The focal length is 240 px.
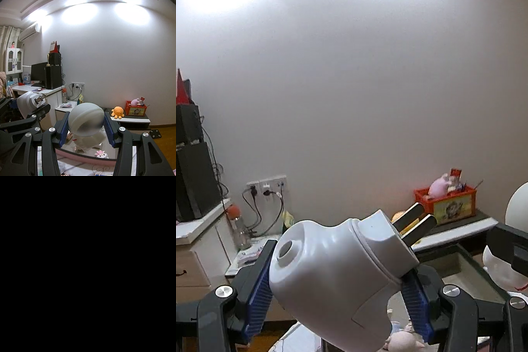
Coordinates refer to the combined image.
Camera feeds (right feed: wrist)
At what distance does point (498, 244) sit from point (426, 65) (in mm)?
1430

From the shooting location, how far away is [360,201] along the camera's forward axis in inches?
55.19

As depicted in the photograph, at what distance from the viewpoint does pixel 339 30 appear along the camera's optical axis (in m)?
1.19

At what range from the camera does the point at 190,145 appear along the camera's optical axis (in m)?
0.99

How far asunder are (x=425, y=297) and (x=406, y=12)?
1.58m

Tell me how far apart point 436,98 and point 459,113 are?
0.18 meters

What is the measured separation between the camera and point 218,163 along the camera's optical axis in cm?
126.0

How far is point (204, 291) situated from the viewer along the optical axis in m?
0.84

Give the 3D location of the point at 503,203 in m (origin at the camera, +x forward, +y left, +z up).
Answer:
(1.538, -1.158, -0.196)

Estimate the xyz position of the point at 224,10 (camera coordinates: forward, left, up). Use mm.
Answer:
(1068, 770, 1053)

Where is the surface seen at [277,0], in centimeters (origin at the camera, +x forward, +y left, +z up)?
(110.2, 43.0, 106.6)

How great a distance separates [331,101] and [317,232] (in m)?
1.26

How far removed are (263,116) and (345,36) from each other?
2.160 ft

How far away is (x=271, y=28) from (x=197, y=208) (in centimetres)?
107.3

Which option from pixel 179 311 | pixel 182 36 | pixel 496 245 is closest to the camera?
pixel 179 311

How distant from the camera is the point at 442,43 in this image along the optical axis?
126.6 centimetres

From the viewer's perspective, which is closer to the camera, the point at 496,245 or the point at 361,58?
the point at 496,245

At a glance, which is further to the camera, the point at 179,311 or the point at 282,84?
the point at 282,84

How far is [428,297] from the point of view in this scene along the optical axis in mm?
72

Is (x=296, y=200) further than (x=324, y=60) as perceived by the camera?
Yes

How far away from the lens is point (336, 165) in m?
1.34

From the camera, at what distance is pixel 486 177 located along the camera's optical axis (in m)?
1.48

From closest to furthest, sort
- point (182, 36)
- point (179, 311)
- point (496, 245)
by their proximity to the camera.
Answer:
point (179, 311)
point (496, 245)
point (182, 36)
